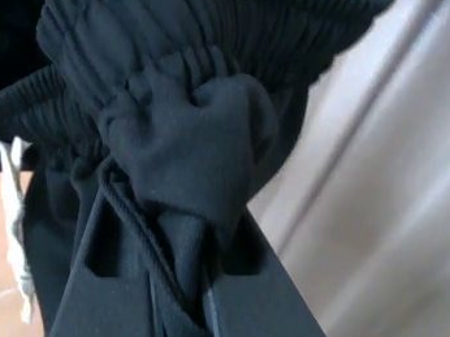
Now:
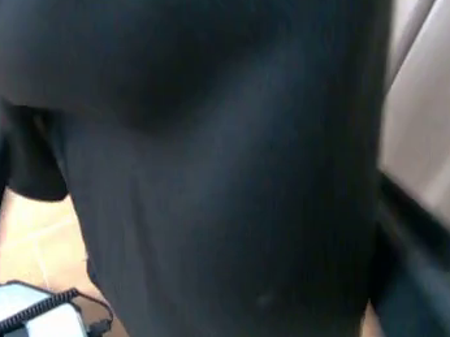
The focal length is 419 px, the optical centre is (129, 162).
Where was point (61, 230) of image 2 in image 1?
out of view
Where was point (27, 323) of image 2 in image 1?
out of view
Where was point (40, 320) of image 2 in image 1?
out of view
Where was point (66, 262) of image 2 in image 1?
out of view
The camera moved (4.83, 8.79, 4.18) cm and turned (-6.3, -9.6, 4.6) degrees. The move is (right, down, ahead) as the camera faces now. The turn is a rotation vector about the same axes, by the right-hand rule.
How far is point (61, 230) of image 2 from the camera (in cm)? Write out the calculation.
Match in image 1: out of view, so can't triangulate
Depth: about 113.2 cm
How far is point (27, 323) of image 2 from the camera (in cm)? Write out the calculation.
Match in image 1: out of view, so can't triangulate
Depth: about 75.9 cm
